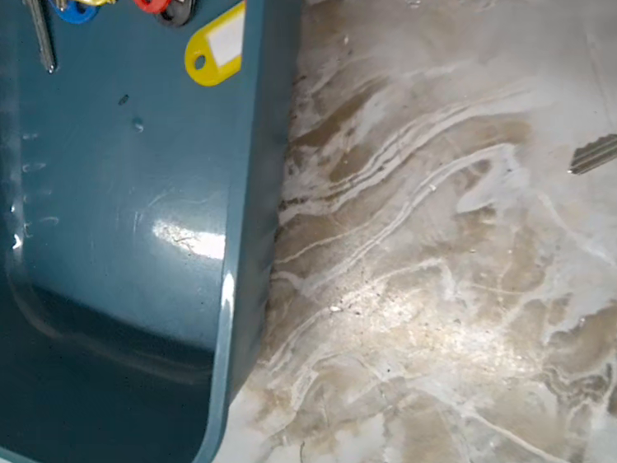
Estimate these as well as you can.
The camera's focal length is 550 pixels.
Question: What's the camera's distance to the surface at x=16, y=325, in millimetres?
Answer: about 276 millimetres

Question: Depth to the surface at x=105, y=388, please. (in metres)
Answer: about 0.258 metres

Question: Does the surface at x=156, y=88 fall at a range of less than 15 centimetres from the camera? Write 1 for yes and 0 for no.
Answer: 0

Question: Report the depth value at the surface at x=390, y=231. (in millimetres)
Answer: about 222 millimetres

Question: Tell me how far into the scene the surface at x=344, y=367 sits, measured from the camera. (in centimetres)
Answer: about 24.5 centimetres

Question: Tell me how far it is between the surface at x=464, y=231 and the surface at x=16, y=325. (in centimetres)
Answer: about 21.5 centimetres

